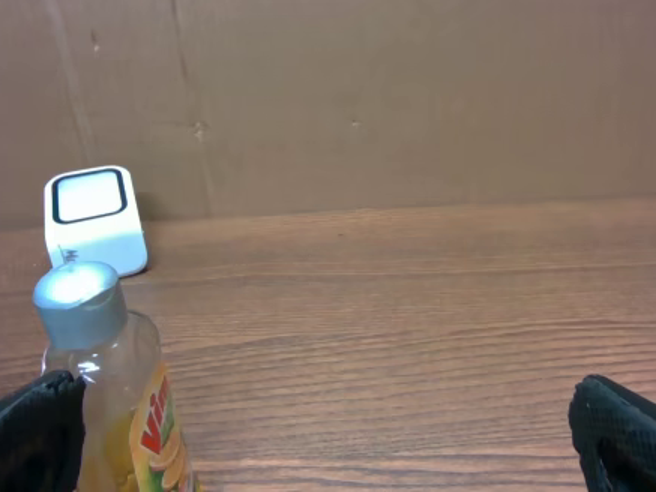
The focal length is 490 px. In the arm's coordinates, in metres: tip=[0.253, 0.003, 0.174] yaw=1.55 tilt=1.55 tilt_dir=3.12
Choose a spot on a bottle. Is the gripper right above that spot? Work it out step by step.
Bottle: at (105, 339)
Going straight down, the gripper lands: below the image
Gap right in the image ≈ -0.095 m
Gap up in the image ≈ 0.080 m
Image right, in the arm's axes = (cos(yaw), sin(yaw)) = (cos(1.55), sin(1.55)) = (0.021, 1.000)
Image up, in the arm's axes = (-sin(yaw), cos(yaw)) = (-1.000, 0.021)
Move = gap right × image right + gap up × image up = -0.095 × (0.021, 1.000) + 0.080 × (-1.000, 0.021) = (-0.082, -0.093) m
New position = tip + move = (0.253, 0.003) + (-0.082, -0.093) = (0.171, -0.090) m
Length of the move = √((-0.082)² + (-0.093)²) = 0.124 m
Lined up (within 0.02 m)? 0.124 ≥ 0.02, so no
